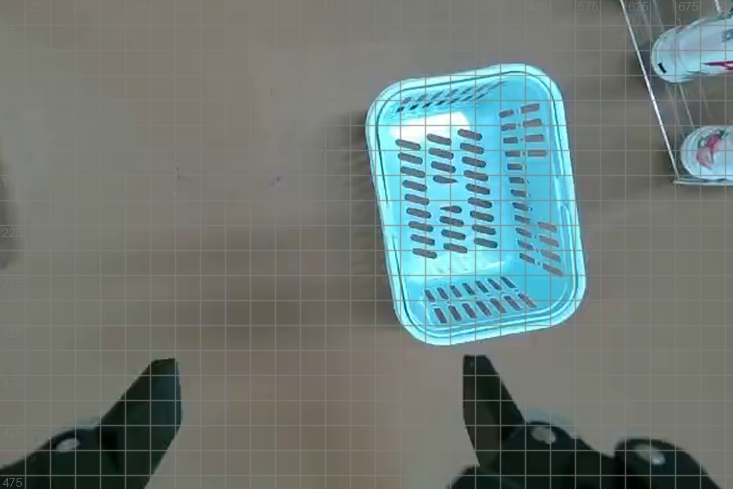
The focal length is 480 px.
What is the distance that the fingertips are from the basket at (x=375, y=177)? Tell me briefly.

roughly 33.9cm

